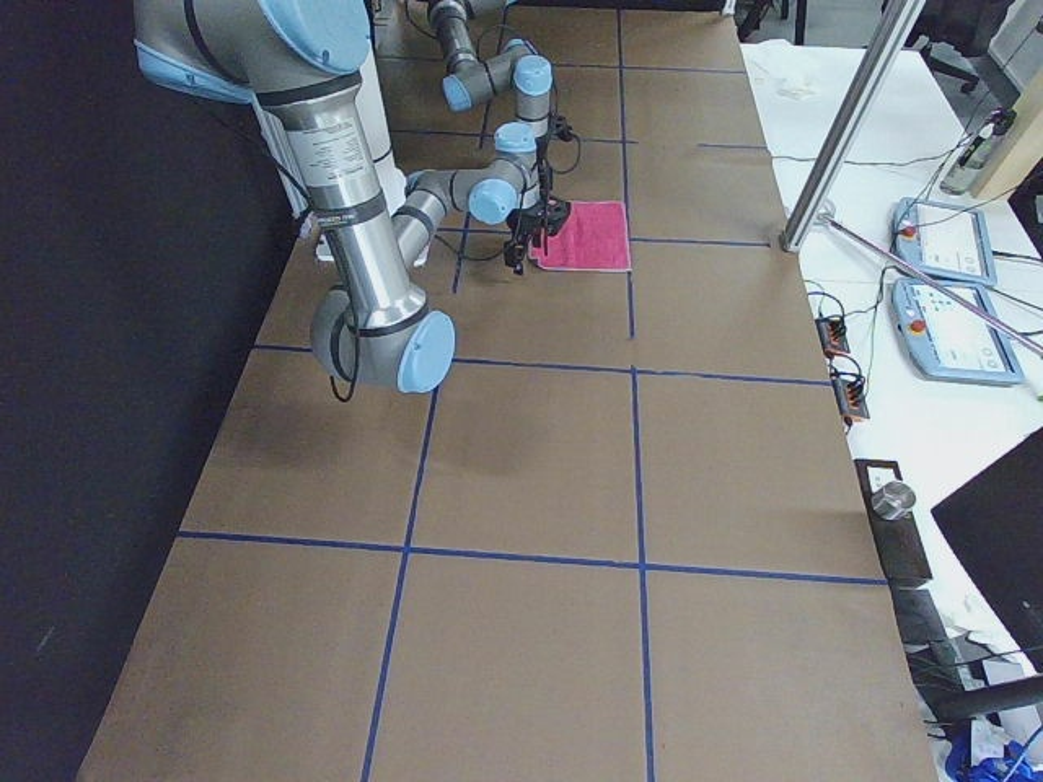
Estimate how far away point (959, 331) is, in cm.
142.1
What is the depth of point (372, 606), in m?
0.971
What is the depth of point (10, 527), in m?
0.786
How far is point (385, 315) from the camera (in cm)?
78.7
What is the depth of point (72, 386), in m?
0.874
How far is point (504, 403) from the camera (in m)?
1.190
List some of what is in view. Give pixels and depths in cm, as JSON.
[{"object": "grey power strip", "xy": [962, 173], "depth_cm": 169.6}, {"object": "black tray under cup", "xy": [903, 554], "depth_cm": 105.8}, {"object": "aluminium frame post", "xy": [890, 30], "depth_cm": 102.6}, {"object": "long reacher grabber stick", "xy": [986, 318], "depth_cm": 141.5}, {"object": "silver metal cup", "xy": [893, 499], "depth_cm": 109.5}, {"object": "black monitor corner", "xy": [993, 522], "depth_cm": 88.7}]
